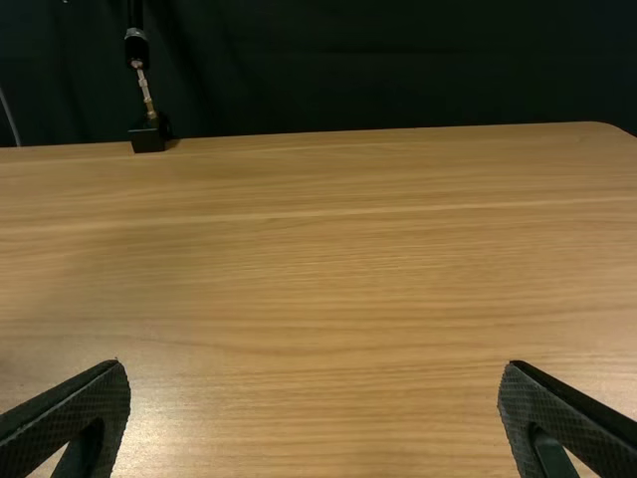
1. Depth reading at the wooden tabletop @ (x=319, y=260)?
I'd say 35.5cm.
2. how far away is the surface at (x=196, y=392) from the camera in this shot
I'd estimate 25.2cm.
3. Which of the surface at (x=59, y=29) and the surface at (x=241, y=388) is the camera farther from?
It would be the surface at (x=59, y=29).
